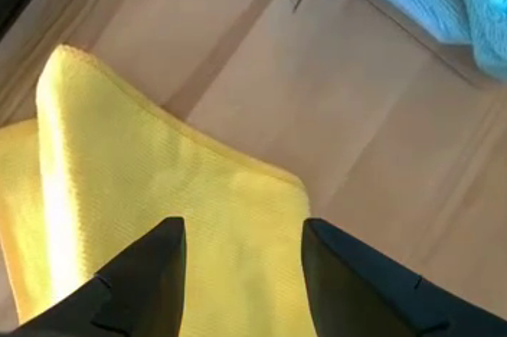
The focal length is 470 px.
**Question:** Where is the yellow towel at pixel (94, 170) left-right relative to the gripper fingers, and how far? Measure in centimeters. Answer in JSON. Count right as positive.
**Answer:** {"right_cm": -6.1}

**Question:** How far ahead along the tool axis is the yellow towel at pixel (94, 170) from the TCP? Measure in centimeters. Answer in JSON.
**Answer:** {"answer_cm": 9.6}

